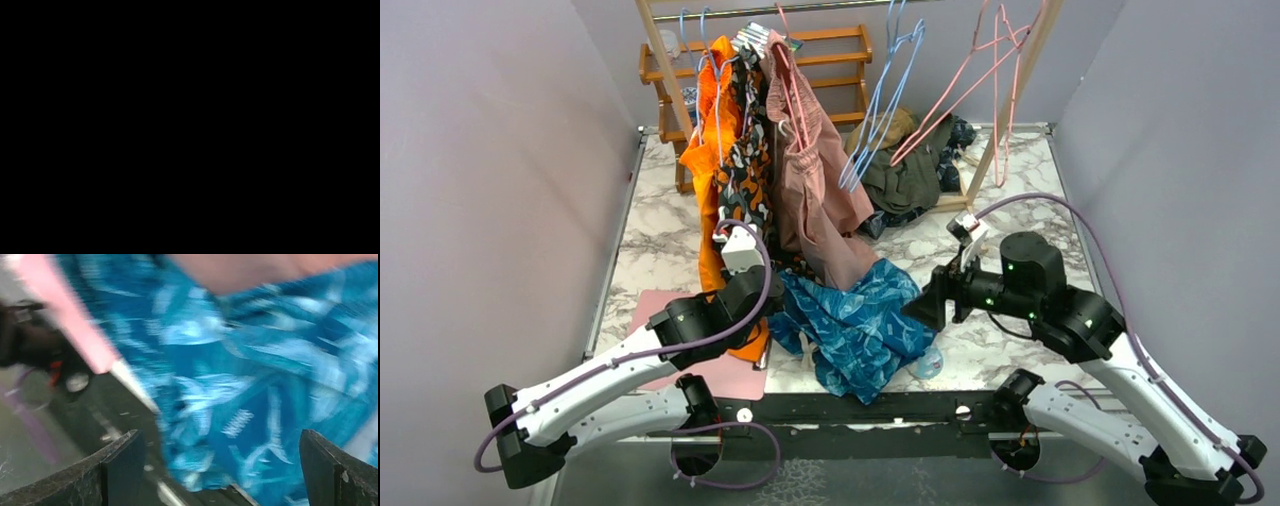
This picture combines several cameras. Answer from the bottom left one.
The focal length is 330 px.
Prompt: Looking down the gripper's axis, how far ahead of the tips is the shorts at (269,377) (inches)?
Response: 3.6 in

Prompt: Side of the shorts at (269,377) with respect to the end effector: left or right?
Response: right

